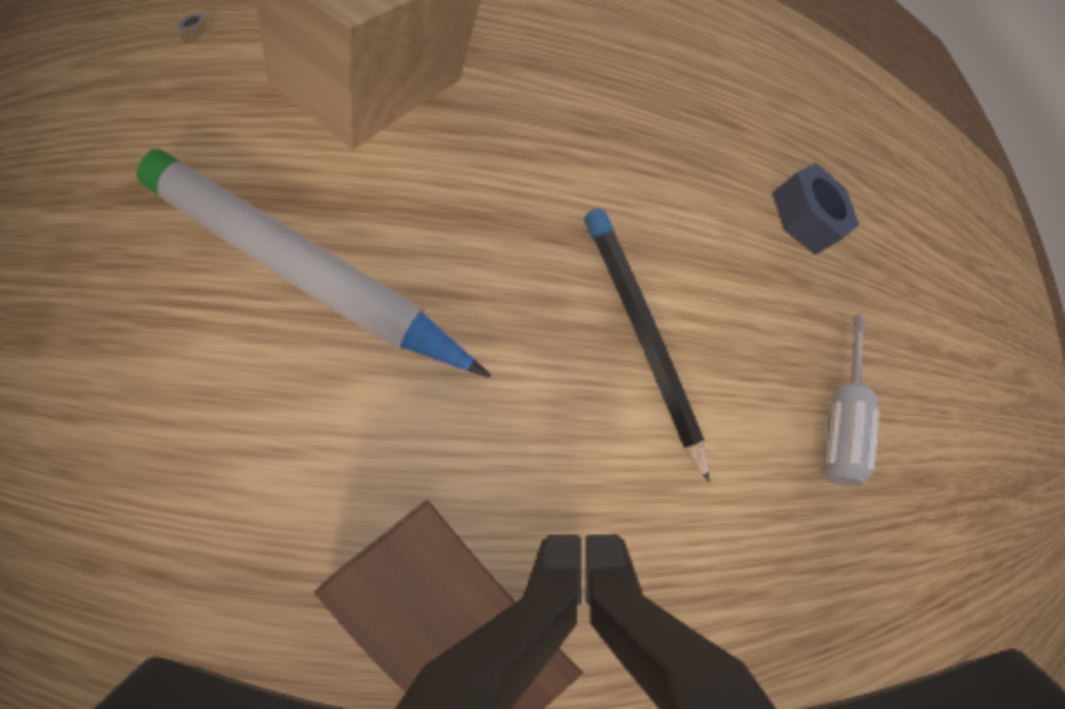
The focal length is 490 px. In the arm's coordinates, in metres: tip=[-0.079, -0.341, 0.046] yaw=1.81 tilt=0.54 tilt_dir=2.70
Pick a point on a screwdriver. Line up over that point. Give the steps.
Screwdriver: pixel (851, 426)
Spot straight below the gripper: (559, 547)
Gap right in the picture ~ 0.117 m
Gap up in the picture ~ 0.038 m
Picture right, in the arm's axes = (cos(yaw), sin(yaw)) = (cos(1.81), sin(1.81)) = (-0.237, 0.972)
Picture up, in the arm's axes = (-sin(yaw), cos(yaw)) = (-0.972, -0.237)
Move = gap right * picture right + gap up * picture up = 0.117 * (-0.237, 0.972) + 0.038 * (-0.972, -0.237) = (-0.065, 0.105) m
New position = tip + move = (-0.079, -0.341) + (-0.065, 0.105) = (-0.144, -0.236) m
Distance to move = sqrt((-0.065)**2 + 0.105**2) = 0.123 m
Lined up to begin with (within 0.02 m)? 0.123 >= 0.02, so no
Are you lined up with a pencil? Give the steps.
Pencil: pixel (649, 338)
Spot straight below the gripper: (559, 547)
Gap right in the picture ~ 0.030 m
Gap up in the picture ~ 0.068 m
Picture right, in the arm's axes = (cos(yaw), sin(yaw)) = (cos(1.81), sin(1.81)) = (-0.237, 0.972)
Picture up, in the arm's axes = (-sin(yaw), cos(yaw)) = (-0.972, -0.237)
Move = gap right * picture right + gap up * picture up = 0.030 * (-0.237, 0.972) + 0.068 * (-0.972, -0.237) = (-0.073, 0.013) m
New position = tip + move = (-0.079, -0.341) + (-0.073, 0.013) = (-0.152, -0.328) m
Distance to move = sqrt((-0.073)**2 + 0.013**2) = 0.074 m
Lined up (within 0.02 m)? 0.074 >= 0.02, so no
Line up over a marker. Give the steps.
Marker: pixel (300, 262)
Spot straight below the gripper: (559, 547)
Gap right in the picture ~ -0.084 m
Gap up in the picture ~ 0.078 m
Picture right, in the arm's axes = (cos(yaw), sin(yaw)) = (cos(1.81), sin(1.81)) = (-0.237, 0.972)
Picture up, in the arm's axes = (-sin(yaw), cos(yaw)) = (-0.972, -0.237)
Move = gap right * picture right + gap up * picture up = -0.084 * (-0.237, 0.972) + 0.078 * (-0.972, -0.237) = (-0.056, -0.100) m
New position = tip + move = (-0.079, -0.341) + (-0.056, -0.100) = (-0.135, -0.441) m
Distance to move = sqrt((-0.056)**2 + (-0.100)**2) = 0.115 m
Lined up to begin with (within 0.02 m)? 0.115 >= 0.02, so no
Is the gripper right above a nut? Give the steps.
Nut: pixel (806, 213)
Spot straight below the gripper: (559, 547)
Gap right in the picture ~ 0.113 m
Gap up in the picture ~ 0.137 m
Picture right, in the arm's axes = (cos(yaw), sin(yaw)) = (cos(1.81), sin(1.81)) = (-0.237, 0.972)
Picture up, in the arm's axes = (-sin(yaw), cos(yaw)) = (-0.972, -0.237)
Move = gap right * picture right + gap up * picture up = 0.113 * (-0.237, 0.972) + 0.137 * (-0.972, -0.237) = (-0.160, 0.077) m
New position = tip + move = (-0.079, -0.341) + (-0.160, 0.077) = (-0.239, -0.264) m
Distance to move = sqrt((-0.160)**2 + 0.077**2) = 0.178 m
Lined up (within 0.02 m)? 0.178 >= 0.02, so no
